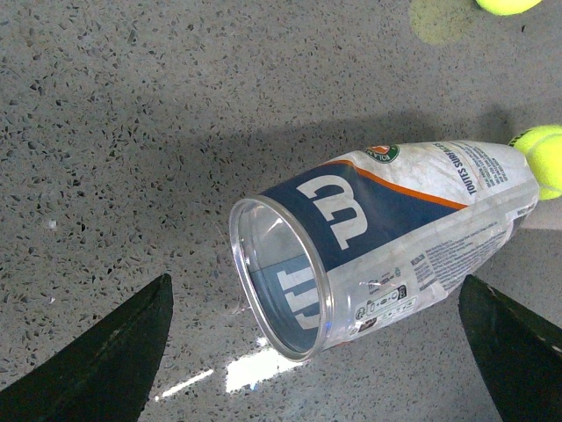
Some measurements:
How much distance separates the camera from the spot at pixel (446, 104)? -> 11.9 in.
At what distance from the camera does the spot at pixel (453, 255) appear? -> 6.5 in.
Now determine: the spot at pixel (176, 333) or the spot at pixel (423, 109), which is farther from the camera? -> The spot at pixel (423, 109).
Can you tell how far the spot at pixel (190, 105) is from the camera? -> 7.1 in.
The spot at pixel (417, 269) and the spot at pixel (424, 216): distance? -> 1.0 in.
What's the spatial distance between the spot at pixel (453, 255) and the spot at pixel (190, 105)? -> 5.9 in.
